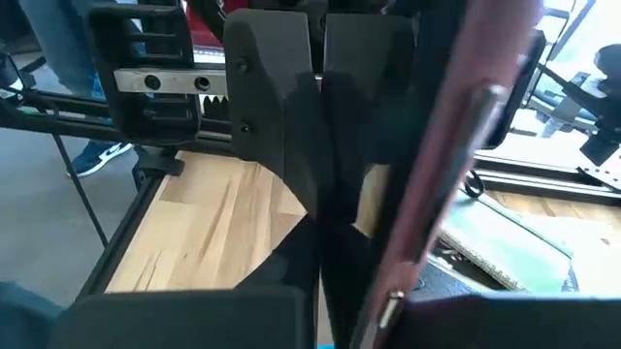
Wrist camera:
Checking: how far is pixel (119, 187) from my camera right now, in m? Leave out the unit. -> 1.325
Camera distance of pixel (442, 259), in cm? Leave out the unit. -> 36.3
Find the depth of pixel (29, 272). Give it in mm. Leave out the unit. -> 1010
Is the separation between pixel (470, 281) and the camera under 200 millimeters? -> nope
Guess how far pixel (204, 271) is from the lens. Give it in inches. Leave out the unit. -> 12.5
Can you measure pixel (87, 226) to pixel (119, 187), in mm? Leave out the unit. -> 211
